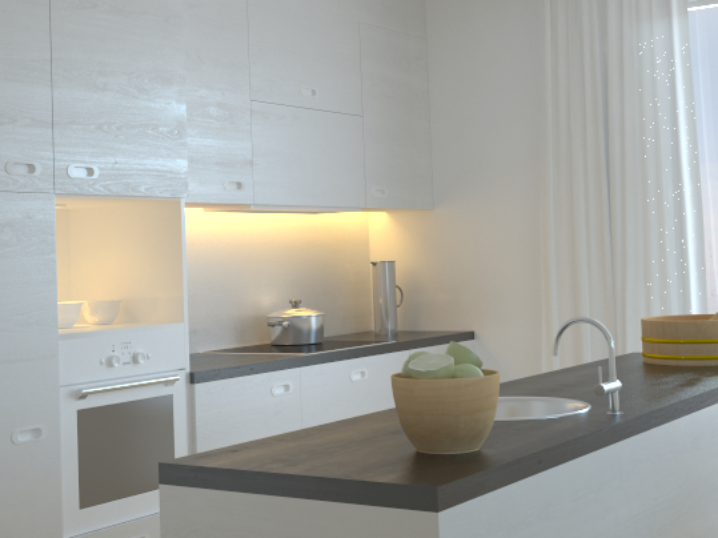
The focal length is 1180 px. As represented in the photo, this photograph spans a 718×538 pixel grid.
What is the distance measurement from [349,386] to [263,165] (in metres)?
0.97

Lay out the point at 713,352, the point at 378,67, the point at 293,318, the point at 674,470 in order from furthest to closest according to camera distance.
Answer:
1. the point at 378,67
2. the point at 293,318
3. the point at 713,352
4. the point at 674,470

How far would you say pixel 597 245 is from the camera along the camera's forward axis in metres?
5.28

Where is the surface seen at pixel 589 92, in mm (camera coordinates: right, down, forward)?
(1039, -796, 5281)

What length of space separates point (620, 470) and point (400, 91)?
3.38 metres

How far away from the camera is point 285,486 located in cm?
205

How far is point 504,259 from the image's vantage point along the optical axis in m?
5.63

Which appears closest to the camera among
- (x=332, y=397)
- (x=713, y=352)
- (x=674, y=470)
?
(x=674, y=470)

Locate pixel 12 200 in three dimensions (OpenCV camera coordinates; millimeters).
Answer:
(-1012, -201, 3438)

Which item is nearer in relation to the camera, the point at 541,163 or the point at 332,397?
the point at 332,397

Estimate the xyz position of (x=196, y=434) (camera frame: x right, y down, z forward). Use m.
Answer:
(-0.56, 0.57, 4.08)

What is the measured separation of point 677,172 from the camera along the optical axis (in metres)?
5.09

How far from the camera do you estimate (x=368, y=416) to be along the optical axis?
276cm

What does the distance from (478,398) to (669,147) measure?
325cm

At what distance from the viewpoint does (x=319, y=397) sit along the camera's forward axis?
4.67m

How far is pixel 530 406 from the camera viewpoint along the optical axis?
2.96 m

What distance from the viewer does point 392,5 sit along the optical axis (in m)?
5.57

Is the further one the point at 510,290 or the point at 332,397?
the point at 510,290

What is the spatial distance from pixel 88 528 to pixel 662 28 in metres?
3.18

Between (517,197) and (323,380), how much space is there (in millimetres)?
1474

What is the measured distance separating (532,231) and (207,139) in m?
1.79

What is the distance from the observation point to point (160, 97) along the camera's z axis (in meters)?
3.96

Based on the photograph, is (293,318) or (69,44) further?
(293,318)
